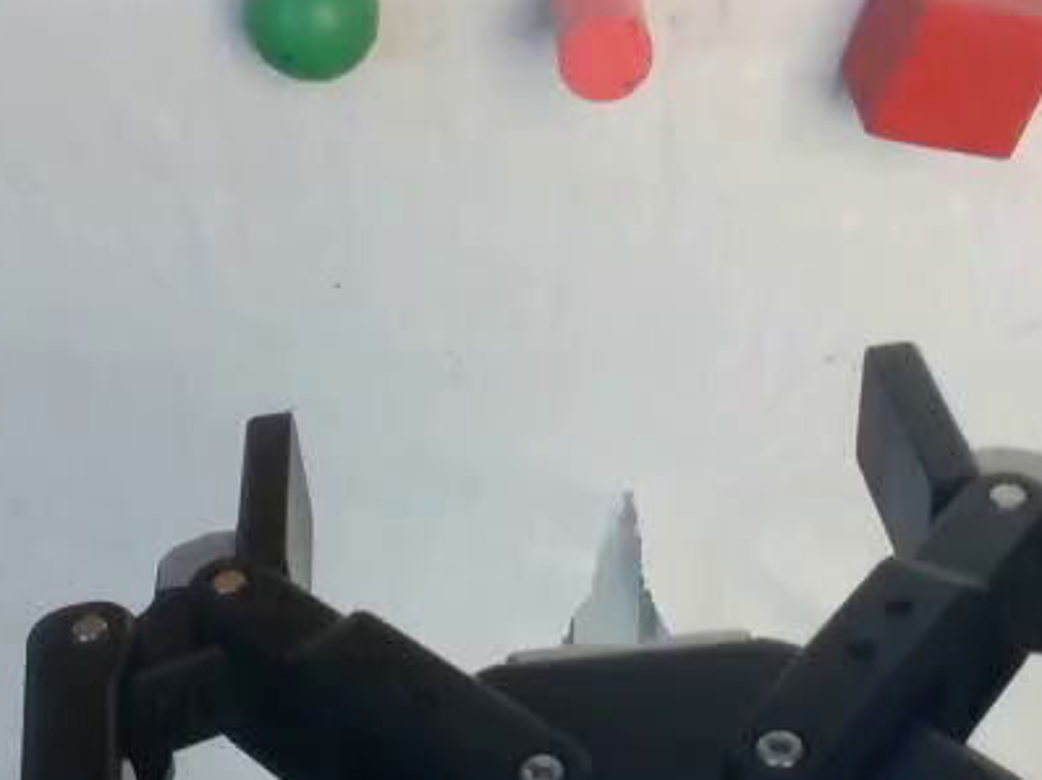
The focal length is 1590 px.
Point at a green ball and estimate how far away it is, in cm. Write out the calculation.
Location: (310, 19)
Endpoints: (247, 27), (375, 27)
Apparent size = 375 - 247 = 128 px
Actual size: about 4.1 cm
Distance = focal length * actual size / apparent size = 1590 * 4.1 / 128 = 50.9 cm
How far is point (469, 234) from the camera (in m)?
0.605
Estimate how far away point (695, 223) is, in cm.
60.0
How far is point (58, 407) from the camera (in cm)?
66.7
